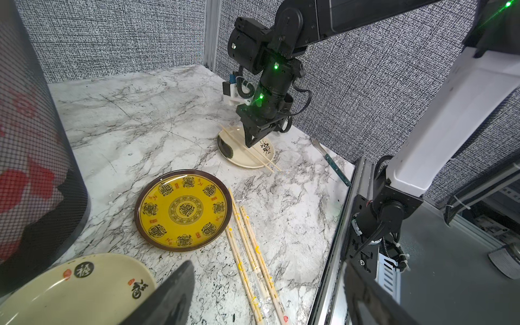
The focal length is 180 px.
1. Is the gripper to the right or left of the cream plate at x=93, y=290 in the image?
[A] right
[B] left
[A] right
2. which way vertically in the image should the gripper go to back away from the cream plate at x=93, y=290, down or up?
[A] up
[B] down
[A] up
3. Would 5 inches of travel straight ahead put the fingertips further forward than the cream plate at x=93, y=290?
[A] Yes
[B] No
[A] Yes
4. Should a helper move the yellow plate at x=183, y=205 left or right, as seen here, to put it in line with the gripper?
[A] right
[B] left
[A] right
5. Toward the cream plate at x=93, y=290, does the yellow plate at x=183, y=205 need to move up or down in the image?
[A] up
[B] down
[B] down
